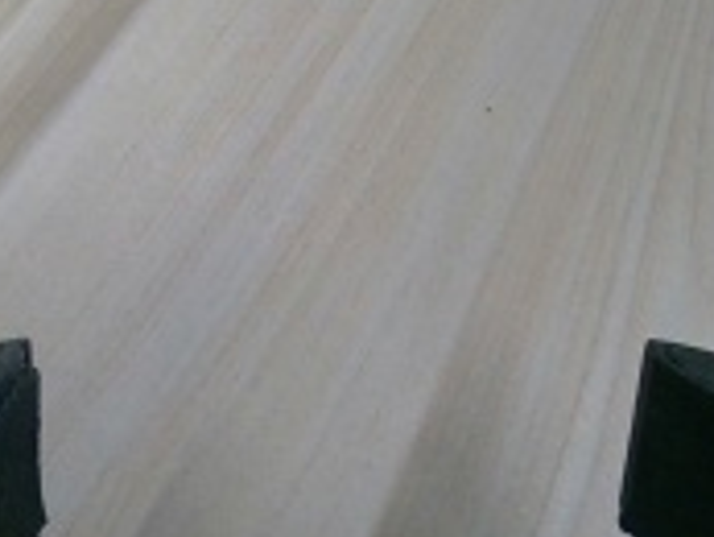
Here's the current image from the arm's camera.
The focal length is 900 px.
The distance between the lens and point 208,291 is 14.6 cm.
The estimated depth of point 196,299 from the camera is 14.5 cm.
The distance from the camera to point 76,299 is 14.2 cm.
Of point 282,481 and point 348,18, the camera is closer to point 282,481.
